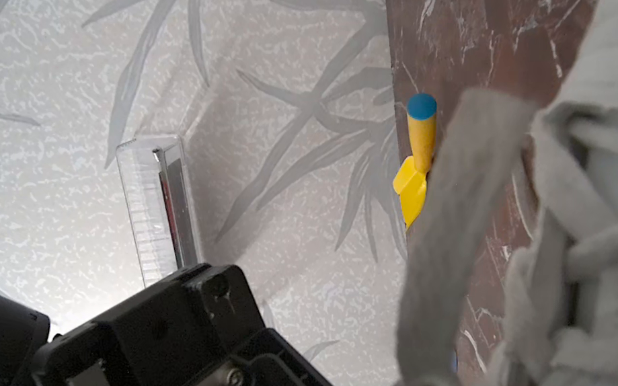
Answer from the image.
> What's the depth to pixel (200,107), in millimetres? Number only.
715
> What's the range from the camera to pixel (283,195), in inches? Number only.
29
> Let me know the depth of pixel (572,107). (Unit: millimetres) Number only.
79
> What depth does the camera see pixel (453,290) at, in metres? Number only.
0.08
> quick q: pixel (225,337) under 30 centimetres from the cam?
yes
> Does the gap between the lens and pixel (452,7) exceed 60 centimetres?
no
